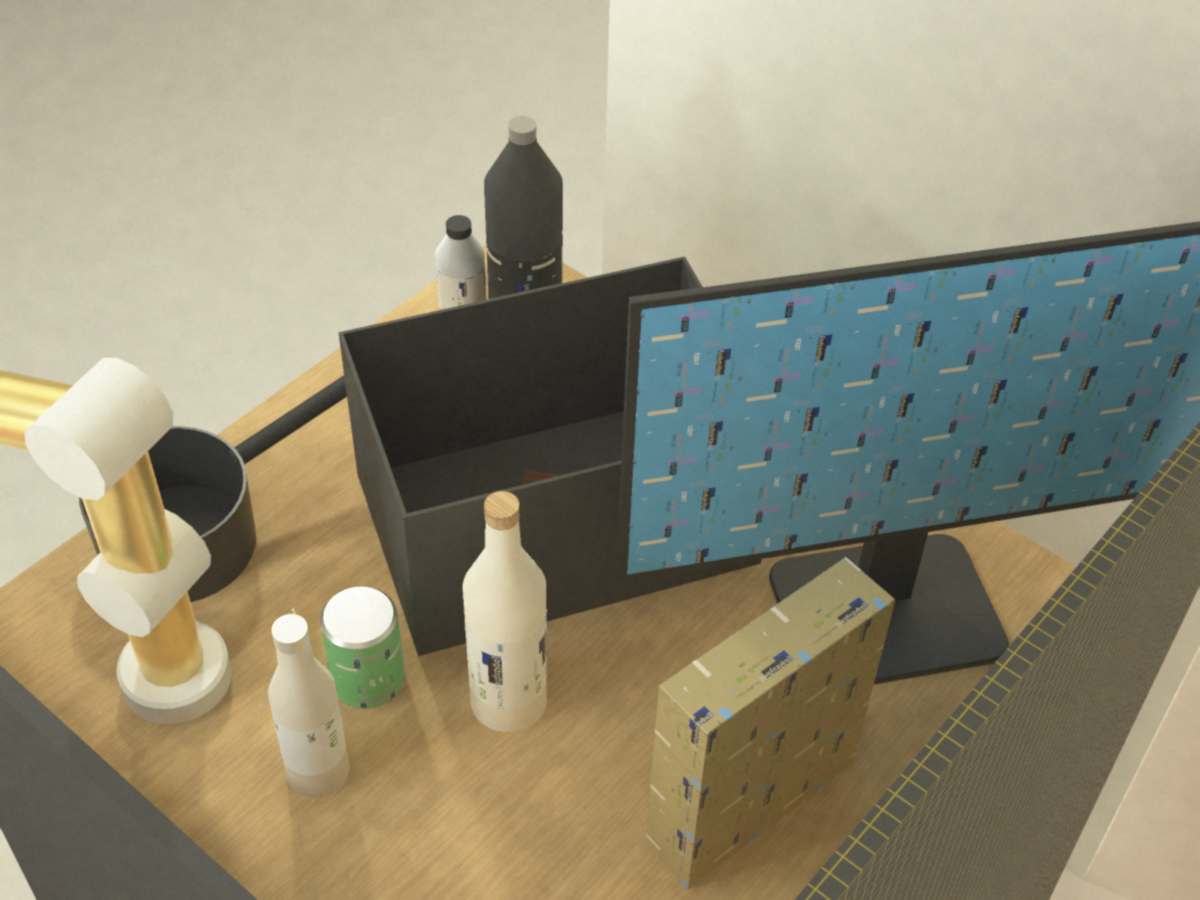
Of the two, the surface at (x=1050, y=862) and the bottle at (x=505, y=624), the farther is the surface at (x=1050, y=862).
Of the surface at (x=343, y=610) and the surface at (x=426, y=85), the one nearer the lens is the surface at (x=343, y=610).
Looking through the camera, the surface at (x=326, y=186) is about 11.5 feet away.
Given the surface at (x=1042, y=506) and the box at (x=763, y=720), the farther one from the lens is the surface at (x=1042, y=506).
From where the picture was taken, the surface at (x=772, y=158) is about 6.6 feet away.
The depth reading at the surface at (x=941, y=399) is 4.8 feet.
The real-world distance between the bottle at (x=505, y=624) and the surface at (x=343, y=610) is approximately 0.6 feet.
